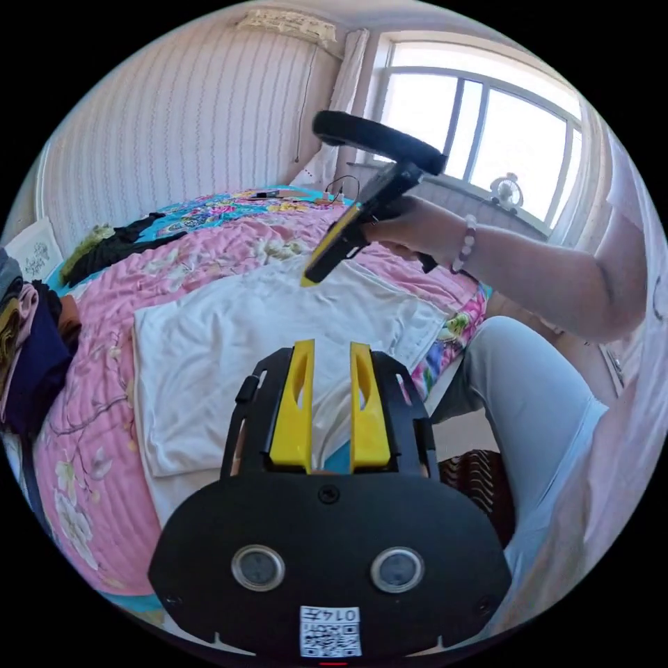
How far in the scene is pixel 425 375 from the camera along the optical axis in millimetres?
285

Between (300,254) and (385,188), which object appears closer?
(385,188)

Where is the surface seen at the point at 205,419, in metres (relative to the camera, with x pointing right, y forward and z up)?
(-0.148, 0.181, -0.088)

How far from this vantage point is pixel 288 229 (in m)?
0.59

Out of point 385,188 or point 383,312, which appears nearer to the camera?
point 385,188

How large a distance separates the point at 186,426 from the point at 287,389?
184 mm

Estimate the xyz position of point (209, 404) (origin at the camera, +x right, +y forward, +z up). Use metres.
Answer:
(-0.148, 0.193, -0.074)

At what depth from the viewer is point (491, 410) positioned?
0.969 feet

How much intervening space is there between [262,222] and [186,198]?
57.05 inches

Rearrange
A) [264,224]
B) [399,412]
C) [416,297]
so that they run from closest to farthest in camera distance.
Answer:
[399,412] < [416,297] < [264,224]

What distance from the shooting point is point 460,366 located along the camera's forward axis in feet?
1.35

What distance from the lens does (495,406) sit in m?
0.29

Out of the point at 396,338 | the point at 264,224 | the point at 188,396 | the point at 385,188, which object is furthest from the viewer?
the point at 264,224

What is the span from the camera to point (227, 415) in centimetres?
19.1

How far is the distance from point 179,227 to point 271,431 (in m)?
1.07

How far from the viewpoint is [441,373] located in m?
0.34

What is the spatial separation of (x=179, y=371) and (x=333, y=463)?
0.736 ft

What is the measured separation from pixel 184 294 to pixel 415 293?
20.10 inches

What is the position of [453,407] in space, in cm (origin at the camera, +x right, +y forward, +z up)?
(32.7, 47.7, -18.8)

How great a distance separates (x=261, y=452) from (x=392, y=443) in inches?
1.87

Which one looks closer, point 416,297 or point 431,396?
point 431,396

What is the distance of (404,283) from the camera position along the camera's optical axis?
449 mm

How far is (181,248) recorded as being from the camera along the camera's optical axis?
44.9 centimetres
